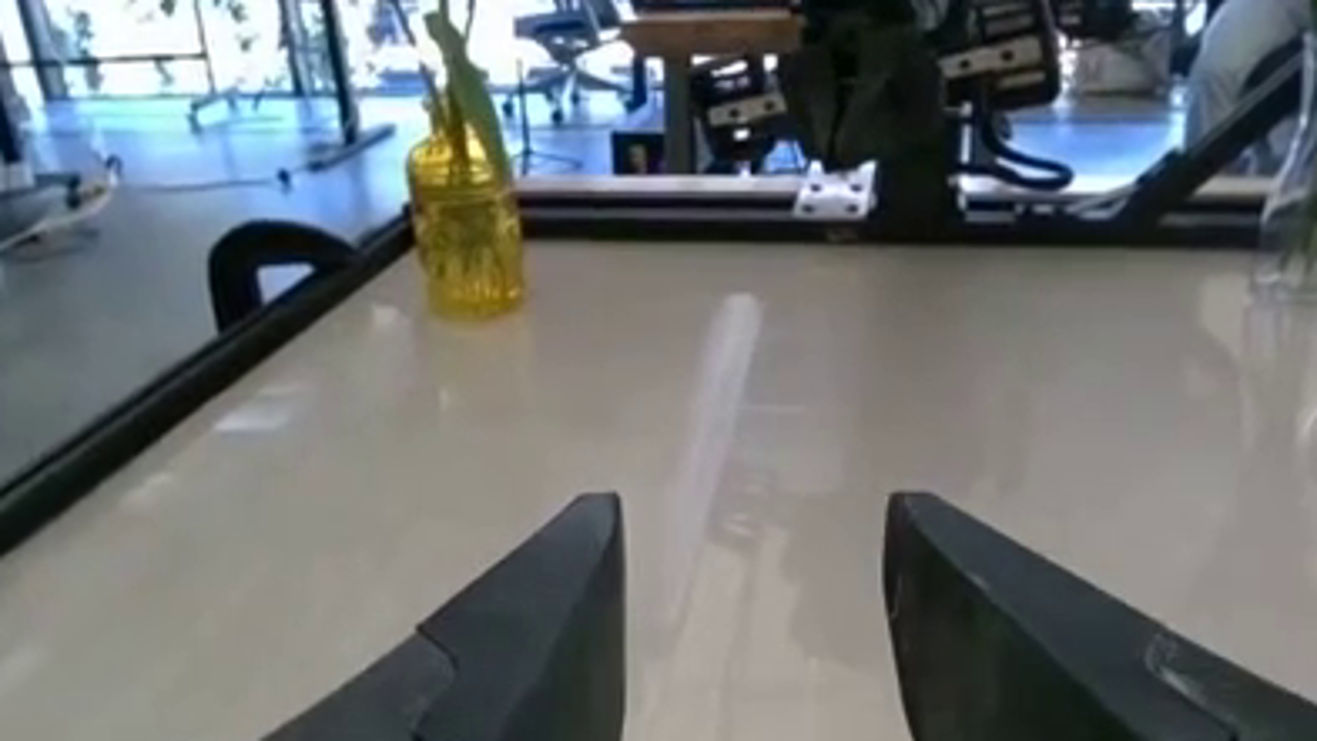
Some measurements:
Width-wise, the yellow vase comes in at 0.06 metres.
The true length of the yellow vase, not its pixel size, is 0.11 metres.
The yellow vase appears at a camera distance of 0.64 metres.
